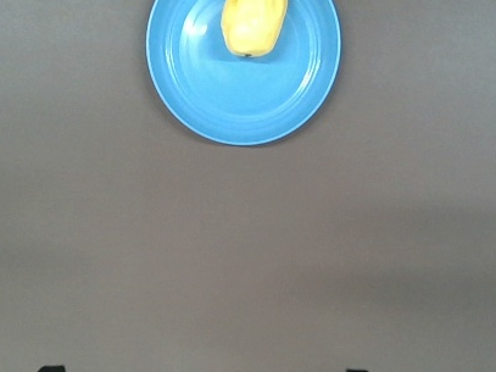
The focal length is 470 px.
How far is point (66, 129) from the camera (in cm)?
52.9
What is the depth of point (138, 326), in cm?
58.6
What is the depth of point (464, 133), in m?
0.519
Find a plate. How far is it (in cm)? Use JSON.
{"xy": [233, 99], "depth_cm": 51.1}
